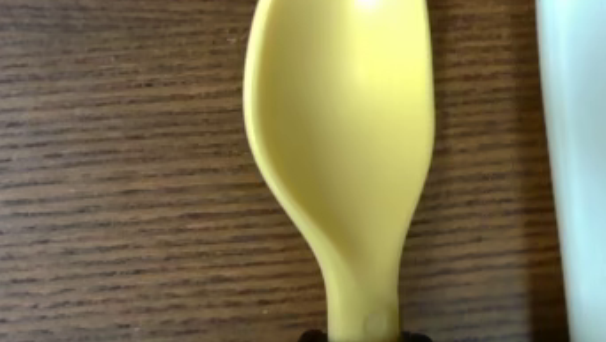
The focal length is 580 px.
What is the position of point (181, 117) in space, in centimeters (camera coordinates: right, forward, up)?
(-2.1, 10.2, 0.9)

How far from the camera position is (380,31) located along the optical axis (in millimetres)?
91

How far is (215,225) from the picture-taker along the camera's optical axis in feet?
0.336

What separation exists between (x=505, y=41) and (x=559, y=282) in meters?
0.045

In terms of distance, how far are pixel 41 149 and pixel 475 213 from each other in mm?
76

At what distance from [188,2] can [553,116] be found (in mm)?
66

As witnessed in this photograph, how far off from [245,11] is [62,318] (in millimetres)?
61

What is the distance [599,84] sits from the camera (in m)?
0.090

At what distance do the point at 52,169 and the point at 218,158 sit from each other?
0.028 metres

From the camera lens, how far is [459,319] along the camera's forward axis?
10.2cm

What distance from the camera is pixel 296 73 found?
0.091m

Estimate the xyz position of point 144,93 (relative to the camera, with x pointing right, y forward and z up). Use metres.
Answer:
(-0.027, 0.102, 0.014)

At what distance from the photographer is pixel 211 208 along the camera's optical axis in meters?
0.102

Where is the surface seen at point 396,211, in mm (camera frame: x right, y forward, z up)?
(15, 90, -6)

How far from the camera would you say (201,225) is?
10.2cm

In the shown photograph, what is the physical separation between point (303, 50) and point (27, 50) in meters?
0.048

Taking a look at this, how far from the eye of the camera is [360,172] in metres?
0.091

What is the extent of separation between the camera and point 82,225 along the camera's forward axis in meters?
0.103
